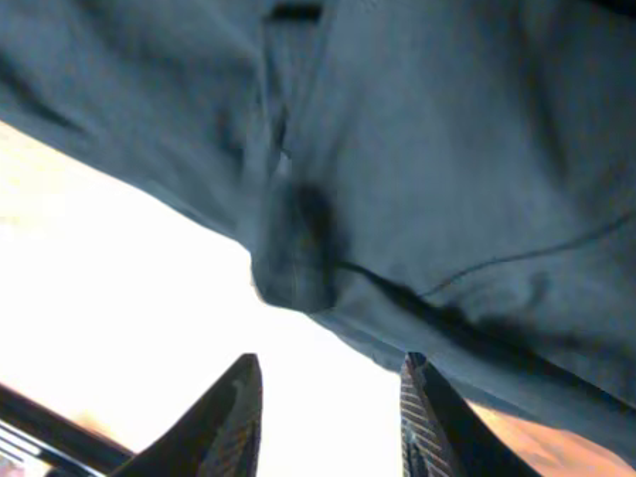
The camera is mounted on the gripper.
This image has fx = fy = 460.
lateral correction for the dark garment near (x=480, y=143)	right
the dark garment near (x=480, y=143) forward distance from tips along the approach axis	6.2 cm
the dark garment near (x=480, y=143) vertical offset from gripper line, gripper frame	up 3.5 cm
